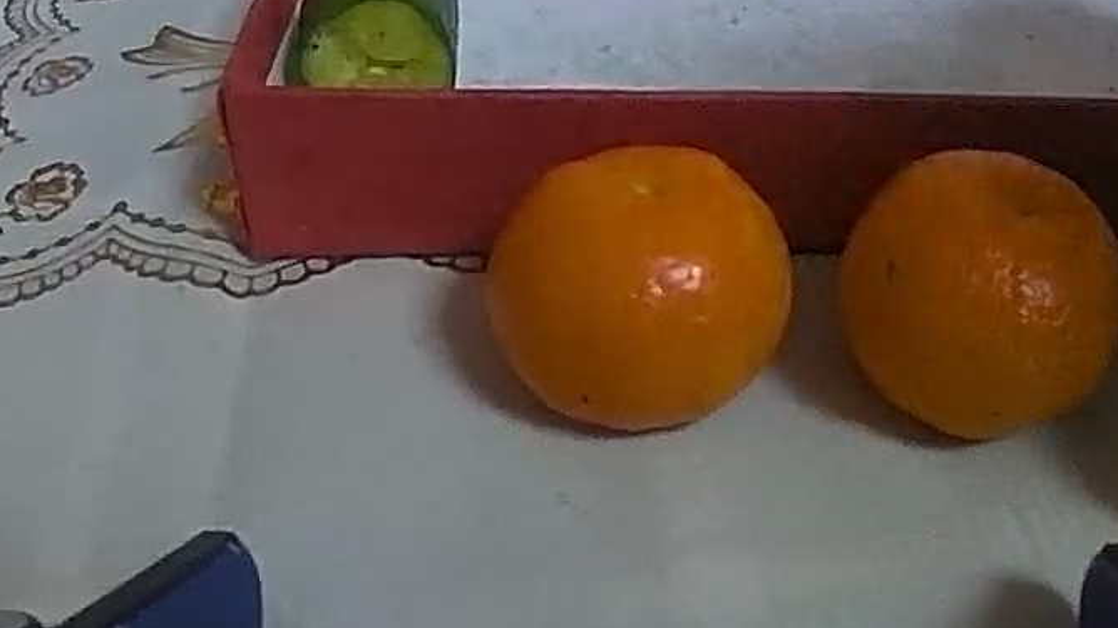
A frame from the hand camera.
Input: Which horizontal direction should the red tray @ (332, 175) be moved so that it is in the centre of the image, not off to one side?
Output: right
Input: left or right: which way does the orange @ (638, 280) go to reach the red tray @ (332, 175)?
Output: left
Input: Please say whether the orange @ (638, 280) is narrow enough for gripper fingers that open to 60 mm.
Output: yes
Input: Ignoring horizontal offset, is the orange @ (638, 280) down or up from the red tray @ (332, 175) in the frame?
Output: down
